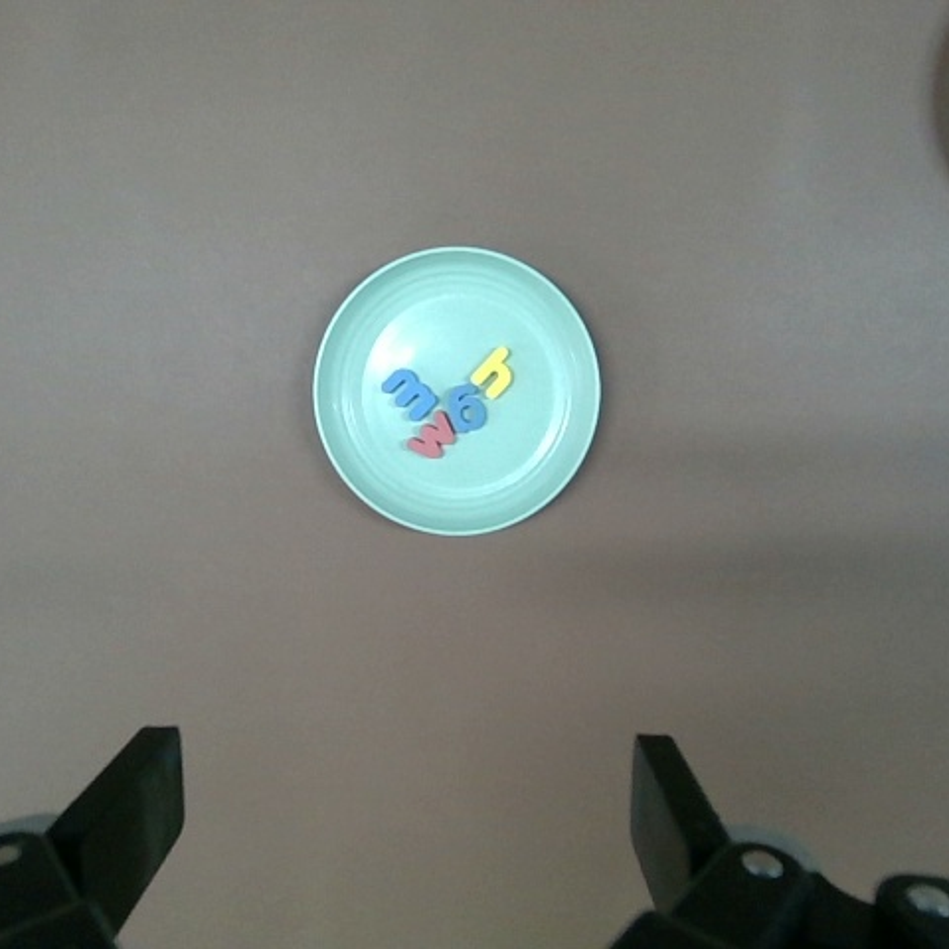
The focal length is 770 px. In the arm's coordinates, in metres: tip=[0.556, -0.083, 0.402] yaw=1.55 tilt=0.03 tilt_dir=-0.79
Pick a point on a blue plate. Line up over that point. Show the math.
Blue plate: pixel (501, 433)
Where the gripper would land: (455, 508)
Offset right in the image ≈ 0.034 m
Offset up in the image ≈ 0.054 m
Image right, in the arm's axes = (cos(yaw), sin(yaw)) = (cos(1.55), sin(1.55)) = (0.021, 1.000)
Image up, in the arm's axes = (-sin(yaw), cos(yaw)) = (-1.000, 0.021)
Move = offset right × image right + offset up × image up = 0.034 × (0.021, 1.000) + 0.054 × (-1.000, 0.021) = (-0.053, 0.035) m
Goal = tip + move = (0.556, -0.083) + (-0.053, 0.035) = (0.503, -0.048) m
Distance to move = √((-0.053)² + 0.035²) = 0.064 m
Lined up already (within 0.02 m)? 0.064 ≥ 0.02, so no
